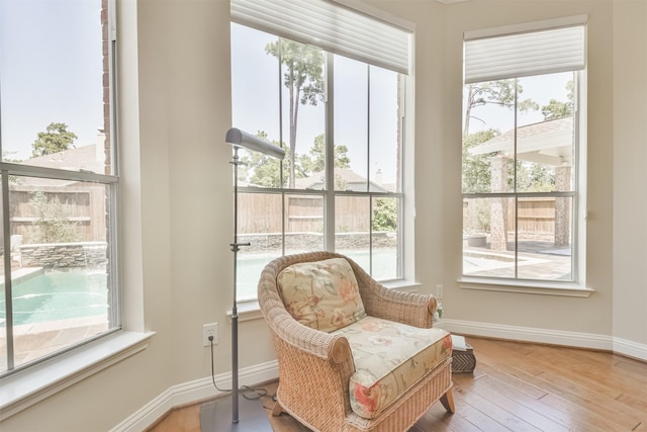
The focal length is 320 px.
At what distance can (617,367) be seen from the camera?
7.41ft

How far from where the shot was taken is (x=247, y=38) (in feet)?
6.84

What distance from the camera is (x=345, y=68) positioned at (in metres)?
2.48

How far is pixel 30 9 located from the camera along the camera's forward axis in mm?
1262

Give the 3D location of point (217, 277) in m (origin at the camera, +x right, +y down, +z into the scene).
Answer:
(-0.63, 0.37, 1.90)

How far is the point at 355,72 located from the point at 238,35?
3.07ft

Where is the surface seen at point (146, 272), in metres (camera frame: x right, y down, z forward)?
(-0.92, 0.29, 1.64)

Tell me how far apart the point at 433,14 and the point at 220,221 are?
8.38ft

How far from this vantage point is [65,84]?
139 centimetres

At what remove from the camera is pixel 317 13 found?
2256 millimetres

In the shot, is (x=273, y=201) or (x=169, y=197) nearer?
(x=169, y=197)

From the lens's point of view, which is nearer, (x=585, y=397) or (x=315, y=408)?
(x=315, y=408)

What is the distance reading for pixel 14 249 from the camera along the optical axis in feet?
3.97

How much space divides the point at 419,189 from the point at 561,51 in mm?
1602

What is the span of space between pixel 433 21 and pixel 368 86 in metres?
0.90

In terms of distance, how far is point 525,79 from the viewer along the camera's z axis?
276 cm

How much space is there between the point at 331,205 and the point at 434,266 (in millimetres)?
1160

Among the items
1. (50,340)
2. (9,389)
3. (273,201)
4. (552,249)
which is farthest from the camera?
(552,249)

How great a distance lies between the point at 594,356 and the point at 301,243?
2.42 meters

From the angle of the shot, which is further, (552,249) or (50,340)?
(552,249)

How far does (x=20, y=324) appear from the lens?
1.21m

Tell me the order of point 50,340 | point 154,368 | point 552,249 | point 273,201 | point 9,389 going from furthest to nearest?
point 552,249, point 273,201, point 154,368, point 50,340, point 9,389

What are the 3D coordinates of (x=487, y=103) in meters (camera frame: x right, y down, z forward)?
(1.48, -1.01, 2.85)
